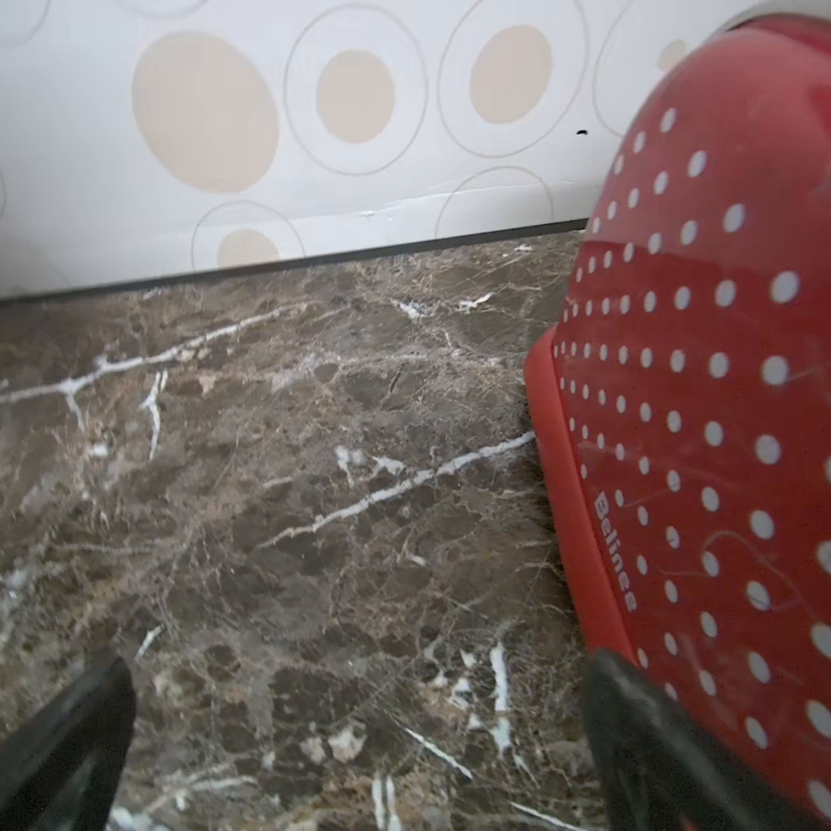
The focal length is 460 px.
The left-right offset of the red toaster seen at (809, 431) with respect to the end effector is 9.4 centimetres right.
In camera coordinates, the red toaster seen at (809, 431) has a depth of 9.7 centimetres.
Looking through the wrist camera, the vertical separation between the gripper's forward line and the red toaster seen at (809, 431) is 4.1 centimetres up.
